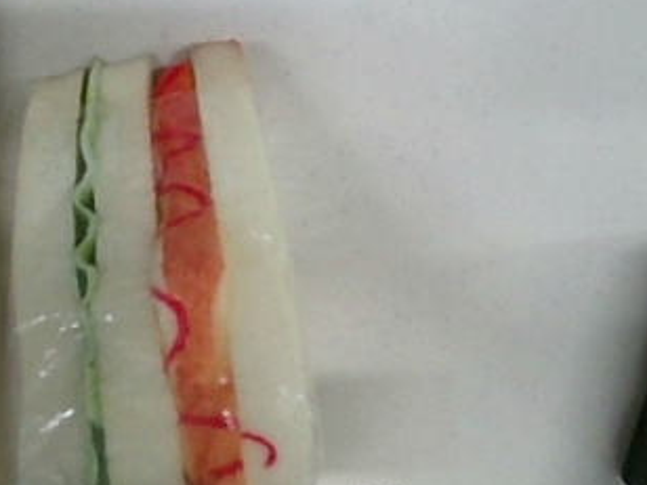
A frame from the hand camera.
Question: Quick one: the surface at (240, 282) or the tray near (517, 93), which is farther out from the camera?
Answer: the tray near (517, 93)

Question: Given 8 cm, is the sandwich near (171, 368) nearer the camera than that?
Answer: no

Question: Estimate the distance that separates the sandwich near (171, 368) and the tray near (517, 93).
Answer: 10.6 cm

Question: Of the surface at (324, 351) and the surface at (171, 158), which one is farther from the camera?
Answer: the surface at (324, 351)

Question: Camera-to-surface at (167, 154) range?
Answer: 15.5 cm

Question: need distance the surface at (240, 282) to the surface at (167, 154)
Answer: 3.1 cm

